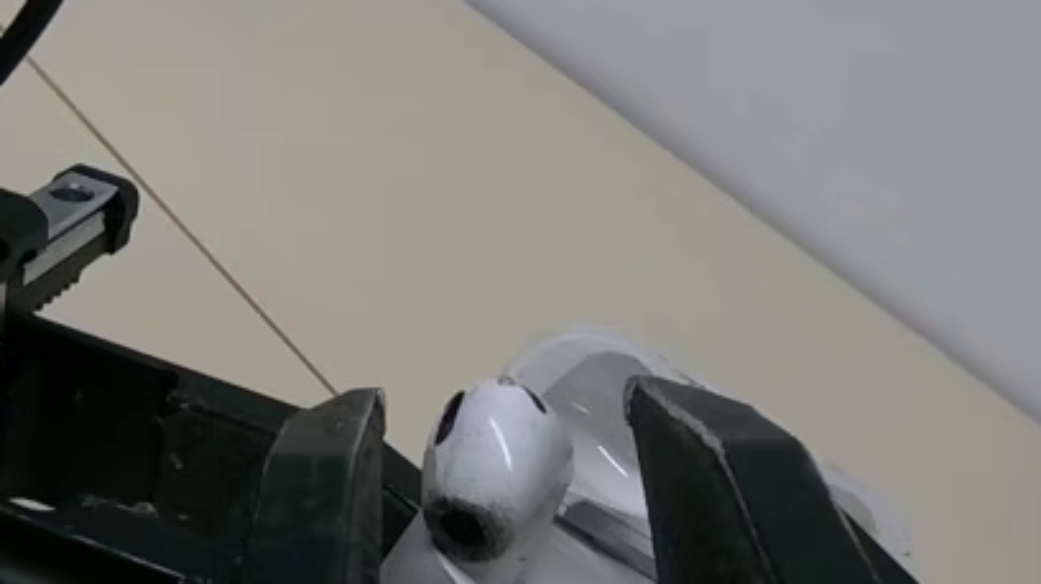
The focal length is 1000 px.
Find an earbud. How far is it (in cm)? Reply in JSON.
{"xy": [501, 452], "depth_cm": 9.8}
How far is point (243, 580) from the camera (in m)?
0.07
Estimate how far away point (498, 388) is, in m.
0.10
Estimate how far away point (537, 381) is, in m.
0.11
